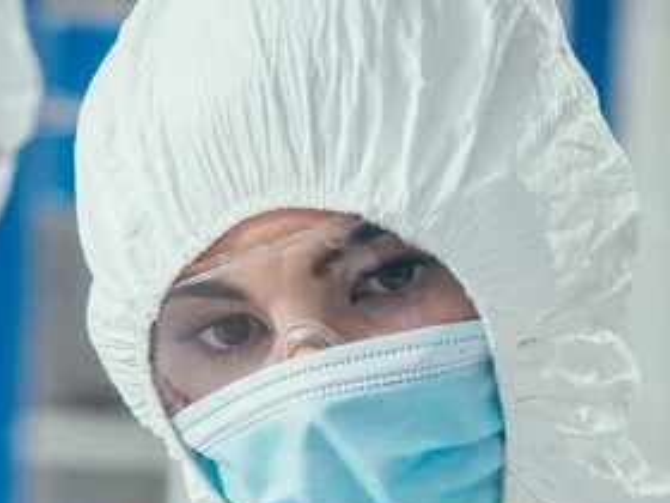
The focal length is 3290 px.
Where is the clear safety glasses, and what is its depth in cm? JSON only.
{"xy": [293, 302], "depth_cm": 151.8}
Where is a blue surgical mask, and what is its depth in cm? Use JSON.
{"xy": [362, 434], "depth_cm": 150.1}
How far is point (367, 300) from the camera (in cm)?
153.5
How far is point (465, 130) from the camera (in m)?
1.573
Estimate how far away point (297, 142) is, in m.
1.566
